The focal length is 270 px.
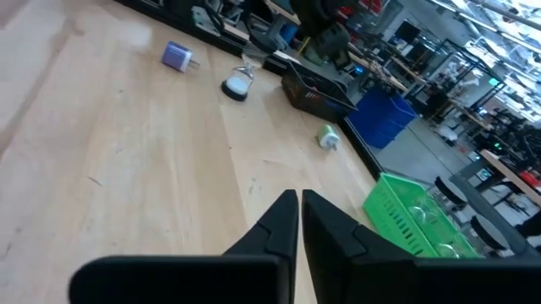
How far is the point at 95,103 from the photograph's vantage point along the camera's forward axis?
266 millimetres

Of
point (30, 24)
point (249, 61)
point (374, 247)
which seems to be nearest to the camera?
point (374, 247)

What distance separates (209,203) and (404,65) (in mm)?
5156

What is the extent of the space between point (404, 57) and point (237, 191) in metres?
5.12

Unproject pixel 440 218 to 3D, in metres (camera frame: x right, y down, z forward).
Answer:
(0.232, 0.088, 0.372)

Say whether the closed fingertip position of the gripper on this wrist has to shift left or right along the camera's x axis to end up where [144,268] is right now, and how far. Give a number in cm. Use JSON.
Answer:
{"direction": "left", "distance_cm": 2.7}

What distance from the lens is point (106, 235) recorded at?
187 mm

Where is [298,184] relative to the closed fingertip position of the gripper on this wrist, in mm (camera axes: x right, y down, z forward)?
(25, 21, 250)

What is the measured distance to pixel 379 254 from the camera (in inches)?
2.29

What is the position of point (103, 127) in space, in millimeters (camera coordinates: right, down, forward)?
(-156, -24, 251)

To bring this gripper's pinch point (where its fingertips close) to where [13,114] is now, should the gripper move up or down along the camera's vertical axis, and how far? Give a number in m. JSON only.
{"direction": "up", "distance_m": 0.050}

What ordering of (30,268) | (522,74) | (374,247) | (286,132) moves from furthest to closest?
(522,74) > (286,132) > (30,268) > (374,247)

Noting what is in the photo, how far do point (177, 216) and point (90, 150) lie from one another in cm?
9.2

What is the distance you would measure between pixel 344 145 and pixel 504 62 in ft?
16.32

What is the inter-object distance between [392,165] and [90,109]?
11.068ft

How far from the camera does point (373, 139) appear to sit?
318.0 cm

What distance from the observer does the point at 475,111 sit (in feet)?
13.94

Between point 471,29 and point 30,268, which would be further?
point 471,29

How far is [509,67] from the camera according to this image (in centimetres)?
399.3

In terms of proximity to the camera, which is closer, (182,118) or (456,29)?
(182,118)

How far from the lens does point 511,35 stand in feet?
12.93

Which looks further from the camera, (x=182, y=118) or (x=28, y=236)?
(x=182, y=118)

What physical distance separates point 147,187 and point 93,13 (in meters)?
0.31

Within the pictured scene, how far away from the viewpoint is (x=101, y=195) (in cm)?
20.5

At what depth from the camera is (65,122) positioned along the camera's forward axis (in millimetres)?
232

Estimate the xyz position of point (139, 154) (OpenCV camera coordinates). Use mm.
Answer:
(-123, 1, 251)

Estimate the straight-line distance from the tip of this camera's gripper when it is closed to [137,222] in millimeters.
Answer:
151
